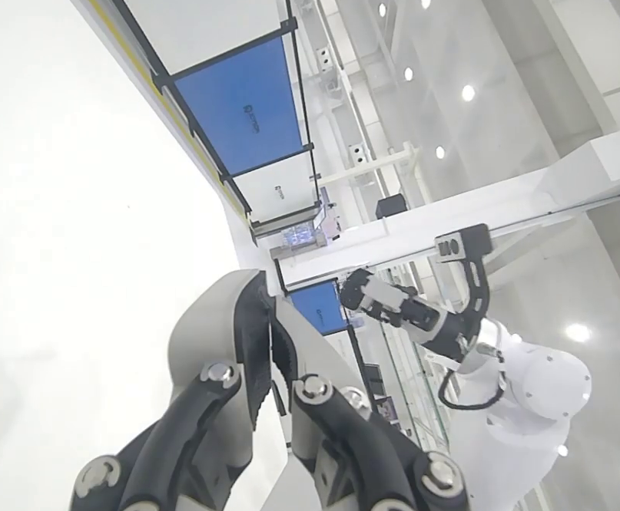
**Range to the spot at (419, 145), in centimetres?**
Approx. 468.1 cm.

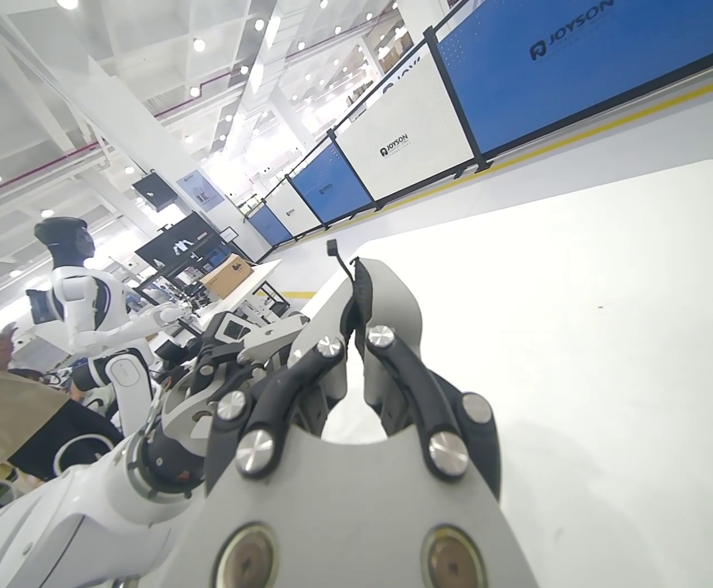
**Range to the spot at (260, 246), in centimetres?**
Approx. 393.7 cm.

